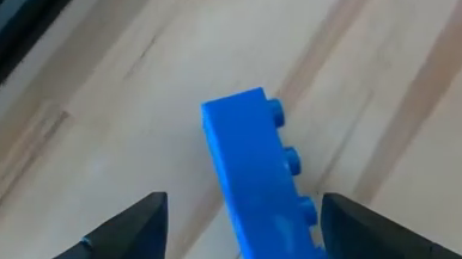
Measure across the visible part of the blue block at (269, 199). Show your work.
Physical span: about 2.1 cm
Opposite edges: (228, 212), (297, 191)
Span in pixels = sqrt((297 - 228)^2 + (212 - 191)^2) = 72 px
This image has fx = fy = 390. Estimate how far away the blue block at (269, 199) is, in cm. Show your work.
Distance = focal length * physical span / span in pixels = 390 * 2.1 / 72 = 11.4 cm
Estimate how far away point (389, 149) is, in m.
0.145
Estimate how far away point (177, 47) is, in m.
0.151
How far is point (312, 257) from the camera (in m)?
0.109
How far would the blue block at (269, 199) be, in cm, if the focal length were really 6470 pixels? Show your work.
Distance = focal length * physical span / span in pixels = 6470 * 2.1 / 72 = 188.7 cm
